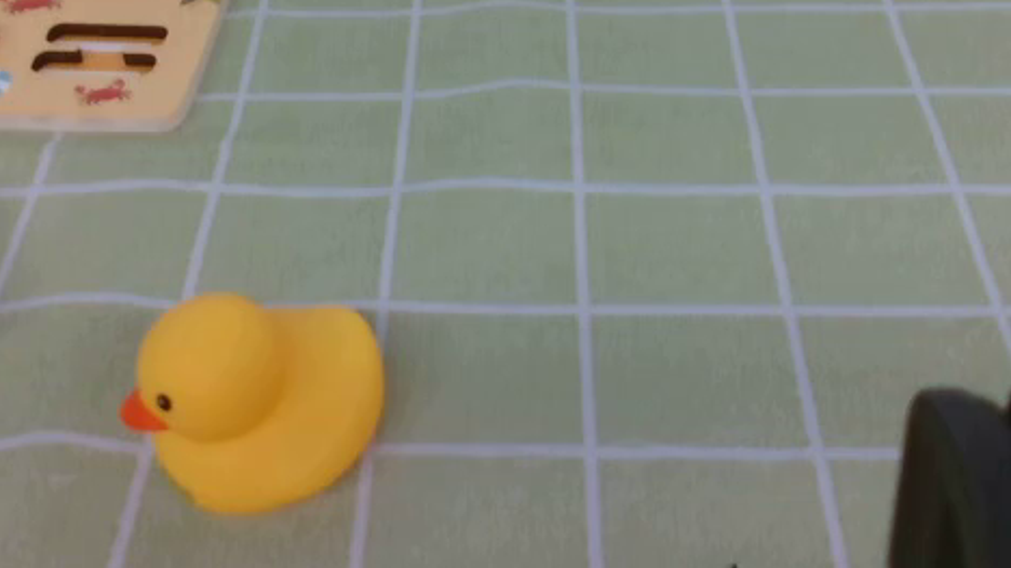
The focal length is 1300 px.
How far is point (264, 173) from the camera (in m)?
0.36
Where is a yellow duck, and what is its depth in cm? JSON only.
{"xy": [255, 398], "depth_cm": 27.1}
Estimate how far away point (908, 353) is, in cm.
31.3
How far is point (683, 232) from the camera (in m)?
0.34
